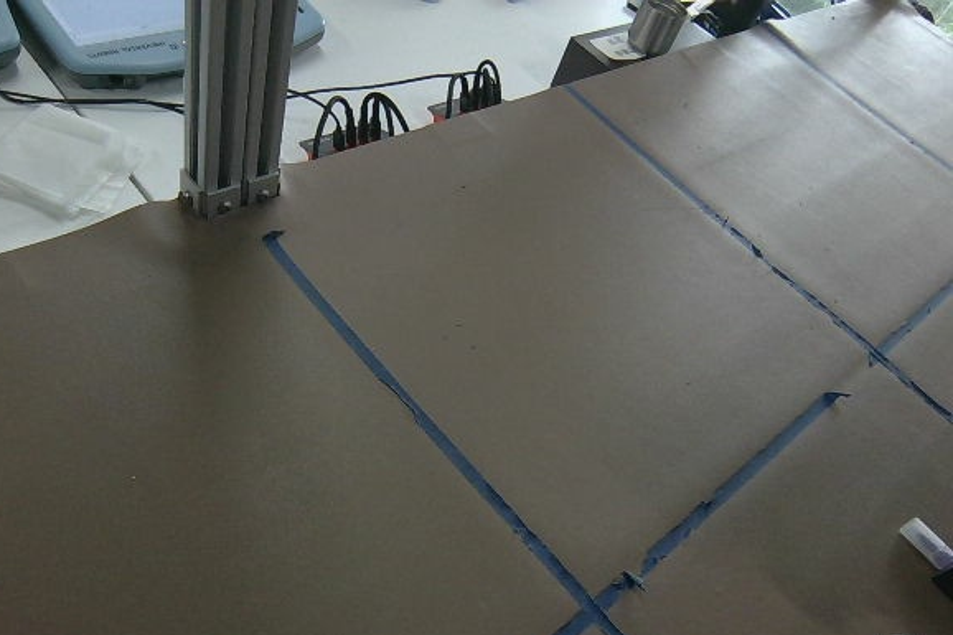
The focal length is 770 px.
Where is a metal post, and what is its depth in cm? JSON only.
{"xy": [239, 40], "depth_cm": 45.6}
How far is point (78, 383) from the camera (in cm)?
45.4
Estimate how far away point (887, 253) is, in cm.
76.2
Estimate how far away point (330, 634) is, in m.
0.406
